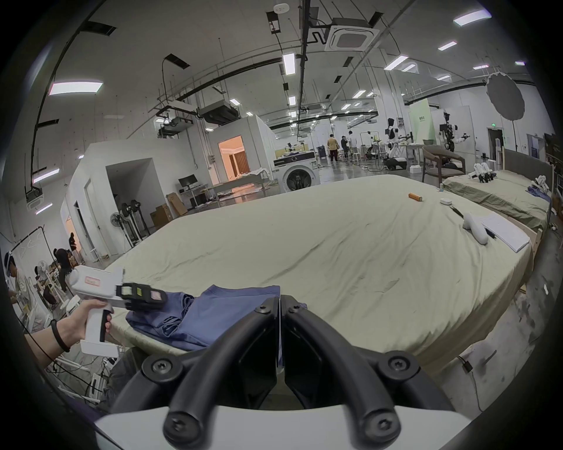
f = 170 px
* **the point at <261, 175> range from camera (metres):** 2.2
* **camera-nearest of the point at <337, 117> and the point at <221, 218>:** point at <221, 218>
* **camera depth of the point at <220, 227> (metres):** 0.8
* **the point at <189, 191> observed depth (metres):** 5.8
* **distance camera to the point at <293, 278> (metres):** 0.4
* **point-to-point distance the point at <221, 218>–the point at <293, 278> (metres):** 0.8
